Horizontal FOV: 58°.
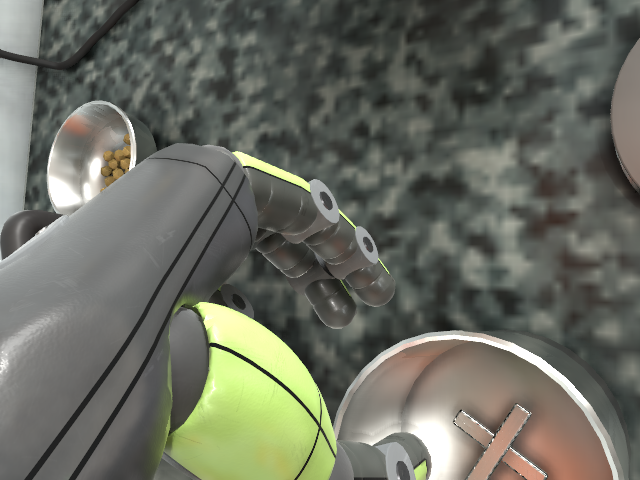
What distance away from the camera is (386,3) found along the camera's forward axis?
1.093 ft

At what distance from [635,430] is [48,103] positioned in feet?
1.56

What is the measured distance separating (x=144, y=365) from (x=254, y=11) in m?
0.34

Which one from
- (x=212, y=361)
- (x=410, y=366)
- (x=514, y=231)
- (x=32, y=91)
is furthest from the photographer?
(x=32, y=91)

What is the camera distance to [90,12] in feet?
1.53

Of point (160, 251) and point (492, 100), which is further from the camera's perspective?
point (492, 100)

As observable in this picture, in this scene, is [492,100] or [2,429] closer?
[2,429]

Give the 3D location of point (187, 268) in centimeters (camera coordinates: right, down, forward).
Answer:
(-2.4, 0.5, 10.5)

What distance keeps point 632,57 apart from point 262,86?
0.21 metres

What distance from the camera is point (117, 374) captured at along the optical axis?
0.264 ft

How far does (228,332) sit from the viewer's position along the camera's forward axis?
0.10 metres

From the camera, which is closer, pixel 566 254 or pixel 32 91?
pixel 566 254

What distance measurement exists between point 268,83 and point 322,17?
0.05 m

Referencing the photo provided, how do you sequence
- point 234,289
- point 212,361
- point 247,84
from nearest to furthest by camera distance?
point 212,361 → point 234,289 → point 247,84

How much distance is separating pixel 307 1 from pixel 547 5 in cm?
14.6

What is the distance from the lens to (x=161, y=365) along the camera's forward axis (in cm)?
8.8

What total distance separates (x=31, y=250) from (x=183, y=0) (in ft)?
1.20

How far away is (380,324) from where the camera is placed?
12.32 inches

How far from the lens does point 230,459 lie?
3.95 inches

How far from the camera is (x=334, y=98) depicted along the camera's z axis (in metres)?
0.34

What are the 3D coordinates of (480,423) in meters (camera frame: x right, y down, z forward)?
(0.071, 0.082, 0.256)

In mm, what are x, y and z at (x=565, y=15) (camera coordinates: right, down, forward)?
(120, -110, 283)

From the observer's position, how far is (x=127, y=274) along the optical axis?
0.09m
